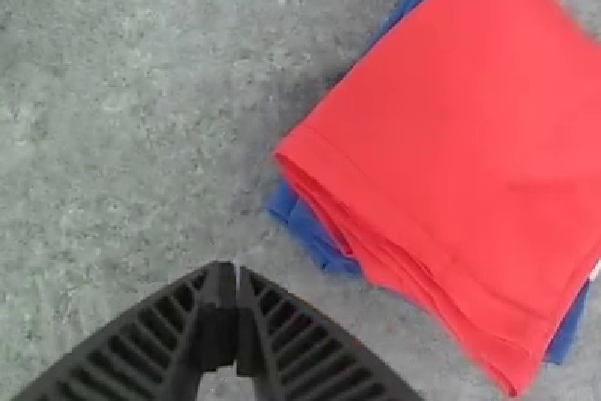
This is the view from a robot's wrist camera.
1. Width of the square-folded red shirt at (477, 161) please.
14.3 cm
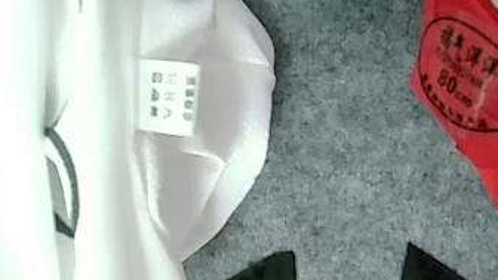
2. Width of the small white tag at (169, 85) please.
1.0 cm
